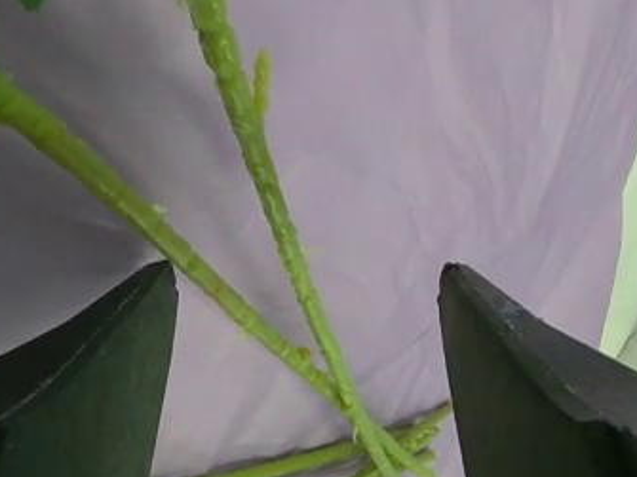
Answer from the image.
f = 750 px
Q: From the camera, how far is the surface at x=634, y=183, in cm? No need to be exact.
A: roughly 49cm
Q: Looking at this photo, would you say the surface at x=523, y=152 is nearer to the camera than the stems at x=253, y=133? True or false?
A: false
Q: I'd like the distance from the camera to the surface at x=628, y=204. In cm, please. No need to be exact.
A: roughly 50cm
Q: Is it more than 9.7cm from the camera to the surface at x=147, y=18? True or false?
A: true
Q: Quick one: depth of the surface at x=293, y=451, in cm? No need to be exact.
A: roughly 26cm
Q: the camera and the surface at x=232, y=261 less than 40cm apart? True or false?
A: true
